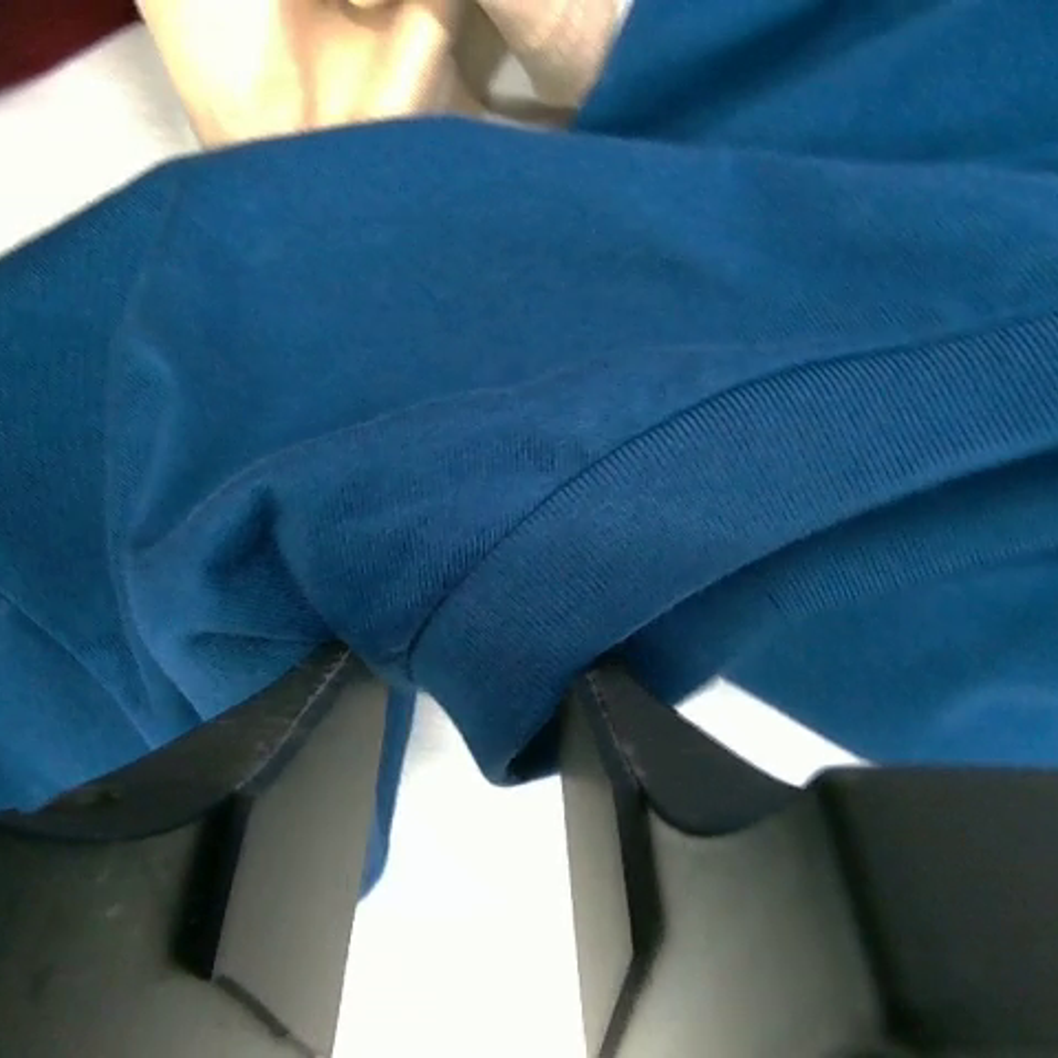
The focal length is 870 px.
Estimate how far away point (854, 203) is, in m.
0.129
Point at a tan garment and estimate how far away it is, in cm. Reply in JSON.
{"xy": [258, 67], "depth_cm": 15.0}
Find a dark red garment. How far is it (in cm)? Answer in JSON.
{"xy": [9, 42], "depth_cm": 16.2}
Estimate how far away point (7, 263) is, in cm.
15.5
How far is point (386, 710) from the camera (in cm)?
14.9
